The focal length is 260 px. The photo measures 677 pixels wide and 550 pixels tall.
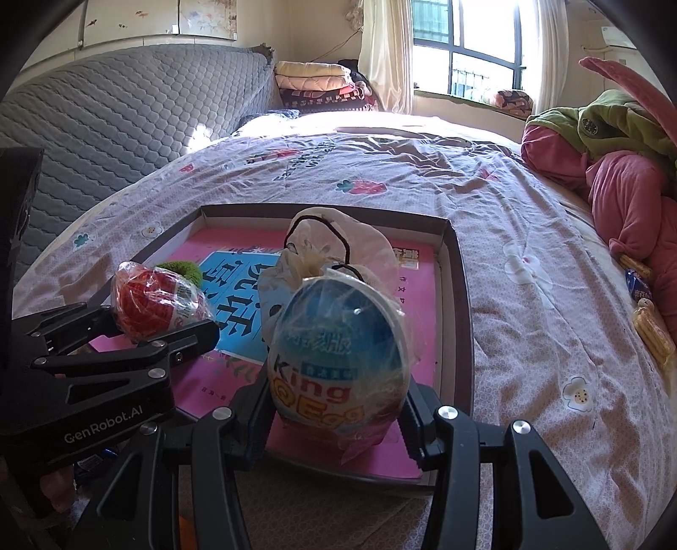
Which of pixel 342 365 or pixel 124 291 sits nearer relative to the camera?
pixel 342 365

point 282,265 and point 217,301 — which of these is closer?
point 282,265

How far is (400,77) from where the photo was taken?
1708 millimetres

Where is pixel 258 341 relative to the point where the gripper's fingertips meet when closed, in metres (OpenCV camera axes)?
(-0.052, -0.006, 0.036)

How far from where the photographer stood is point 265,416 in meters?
0.084

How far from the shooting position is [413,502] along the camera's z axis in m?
0.092

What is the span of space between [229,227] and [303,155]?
0.916ft

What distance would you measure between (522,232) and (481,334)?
0.209m

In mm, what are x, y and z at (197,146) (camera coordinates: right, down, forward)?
(-574, -622, 833)

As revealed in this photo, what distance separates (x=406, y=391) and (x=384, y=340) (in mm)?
21

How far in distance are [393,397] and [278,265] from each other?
0.109 m

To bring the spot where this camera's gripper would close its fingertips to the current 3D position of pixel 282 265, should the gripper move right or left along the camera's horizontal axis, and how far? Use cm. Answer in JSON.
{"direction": "left", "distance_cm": 3.4}

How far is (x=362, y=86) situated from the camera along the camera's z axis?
1.498m

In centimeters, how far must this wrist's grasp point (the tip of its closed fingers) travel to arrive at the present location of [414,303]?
8.4

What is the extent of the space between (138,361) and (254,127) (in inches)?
37.59

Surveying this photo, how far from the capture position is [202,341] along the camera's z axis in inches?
5.15

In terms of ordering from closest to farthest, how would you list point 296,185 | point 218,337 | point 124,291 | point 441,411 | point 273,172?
point 441,411 → point 124,291 → point 218,337 → point 296,185 → point 273,172

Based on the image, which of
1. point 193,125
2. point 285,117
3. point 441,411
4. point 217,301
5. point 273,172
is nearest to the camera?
point 441,411

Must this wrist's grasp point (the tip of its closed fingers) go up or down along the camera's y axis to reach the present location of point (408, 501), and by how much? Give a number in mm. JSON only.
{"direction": "down", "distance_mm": 62}

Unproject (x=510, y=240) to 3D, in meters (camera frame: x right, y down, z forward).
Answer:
(0.206, -0.067, 0.253)

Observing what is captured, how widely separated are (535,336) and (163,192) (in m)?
0.618

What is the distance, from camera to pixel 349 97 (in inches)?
54.95

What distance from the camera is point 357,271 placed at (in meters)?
0.129

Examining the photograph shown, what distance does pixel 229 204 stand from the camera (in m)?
0.289

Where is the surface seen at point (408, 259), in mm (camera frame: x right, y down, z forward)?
(65, -32, 224)

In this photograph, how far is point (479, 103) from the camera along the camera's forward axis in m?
1.776

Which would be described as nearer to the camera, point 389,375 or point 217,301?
point 389,375
